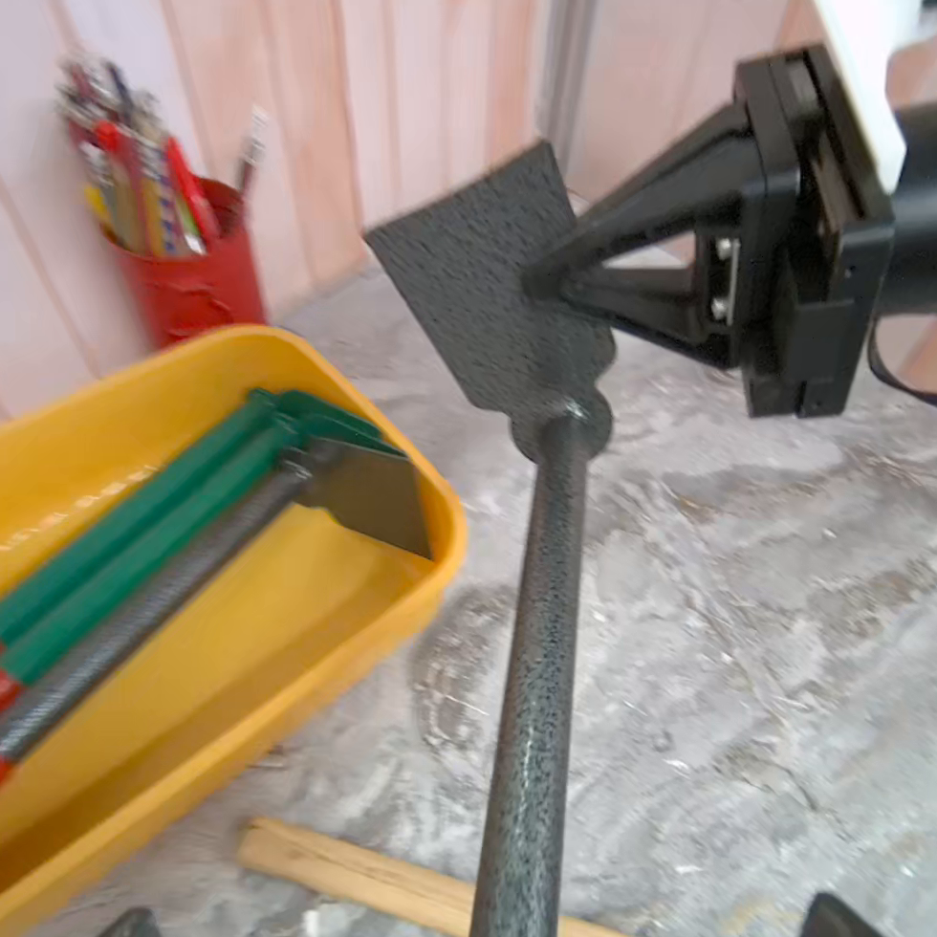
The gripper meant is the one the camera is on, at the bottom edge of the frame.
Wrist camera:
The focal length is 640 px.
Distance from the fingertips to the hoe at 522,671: 3.2 in.
